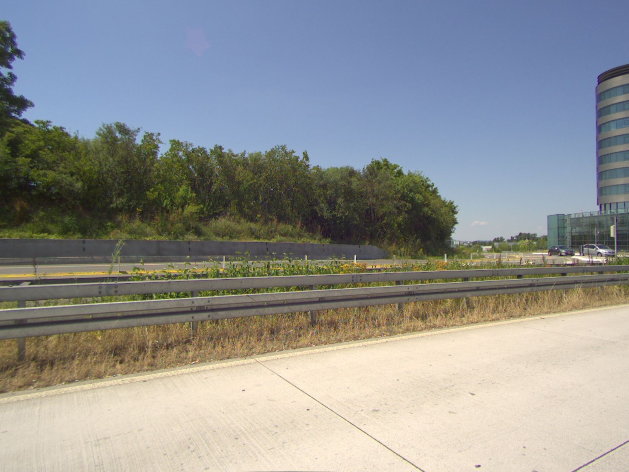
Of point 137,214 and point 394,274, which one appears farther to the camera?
point 137,214

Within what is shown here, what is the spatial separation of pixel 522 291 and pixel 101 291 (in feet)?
31.2

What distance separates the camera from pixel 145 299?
6030 millimetres

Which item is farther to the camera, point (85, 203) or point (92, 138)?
point (92, 138)

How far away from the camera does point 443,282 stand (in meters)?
7.81

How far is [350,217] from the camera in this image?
35.6 metres

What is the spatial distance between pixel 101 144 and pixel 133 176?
306 cm

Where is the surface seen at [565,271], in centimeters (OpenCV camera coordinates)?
(763, 104, 1220)

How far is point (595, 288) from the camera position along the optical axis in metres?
11.1

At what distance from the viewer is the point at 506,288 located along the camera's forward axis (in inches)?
353

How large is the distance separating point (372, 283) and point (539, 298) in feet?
14.5

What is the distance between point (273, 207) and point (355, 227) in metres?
9.57

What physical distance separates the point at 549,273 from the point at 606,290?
1.58m

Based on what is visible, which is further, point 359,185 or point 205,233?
point 359,185

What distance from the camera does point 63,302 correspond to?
5.54 metres

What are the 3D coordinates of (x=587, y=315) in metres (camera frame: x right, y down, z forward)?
(5.58, 1.56, 8.22)

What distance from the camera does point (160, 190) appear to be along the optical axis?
22.3m

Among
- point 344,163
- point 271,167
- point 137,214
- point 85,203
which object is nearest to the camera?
point 85,203

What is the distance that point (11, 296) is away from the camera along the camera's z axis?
13.5 ft

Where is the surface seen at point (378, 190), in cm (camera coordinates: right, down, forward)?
(574, -398, 3549)

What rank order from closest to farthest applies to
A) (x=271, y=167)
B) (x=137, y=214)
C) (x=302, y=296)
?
(x=302, y=296), (x=137, y=214), (x=271, y=167)

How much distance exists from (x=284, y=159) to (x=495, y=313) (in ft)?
78.5

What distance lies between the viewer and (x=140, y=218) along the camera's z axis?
2117 centimetres
